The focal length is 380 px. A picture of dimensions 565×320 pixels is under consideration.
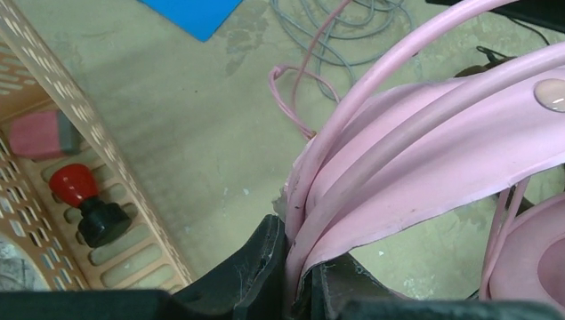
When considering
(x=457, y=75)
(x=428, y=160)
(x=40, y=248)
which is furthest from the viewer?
(x=457, y=75)

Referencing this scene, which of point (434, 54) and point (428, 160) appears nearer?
point (428, 160)

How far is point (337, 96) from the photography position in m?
0.47

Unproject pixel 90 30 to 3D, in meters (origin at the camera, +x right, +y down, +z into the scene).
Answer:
(-0.214, -0.145, 0.448)

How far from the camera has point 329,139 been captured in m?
0.10

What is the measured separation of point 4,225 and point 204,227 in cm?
16.7

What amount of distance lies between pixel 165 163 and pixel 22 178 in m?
0.12

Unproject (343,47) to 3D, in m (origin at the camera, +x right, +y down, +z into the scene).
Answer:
(0.081, -0.146, 0.491)

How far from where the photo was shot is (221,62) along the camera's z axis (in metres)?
0.46

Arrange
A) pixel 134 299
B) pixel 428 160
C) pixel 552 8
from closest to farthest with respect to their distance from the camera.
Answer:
pixel 134 299 → pixel 428 160 → pixel 552 8

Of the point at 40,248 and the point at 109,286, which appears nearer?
the point at 40,248

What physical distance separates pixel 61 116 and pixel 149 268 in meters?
0.17

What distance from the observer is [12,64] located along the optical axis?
337mm

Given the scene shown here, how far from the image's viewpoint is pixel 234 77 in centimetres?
45.7

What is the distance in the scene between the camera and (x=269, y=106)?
45.3 centimetres

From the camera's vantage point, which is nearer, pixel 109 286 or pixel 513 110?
pixel 513 110

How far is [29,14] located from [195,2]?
0.18 meters

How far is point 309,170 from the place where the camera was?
10.1 cm

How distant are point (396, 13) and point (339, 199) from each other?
49.9cm

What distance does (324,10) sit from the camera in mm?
502

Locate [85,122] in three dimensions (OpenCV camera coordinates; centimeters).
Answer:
(-14.4, -2.8, 29.5)

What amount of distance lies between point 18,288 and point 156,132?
0.18m

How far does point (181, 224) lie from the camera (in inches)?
15.89
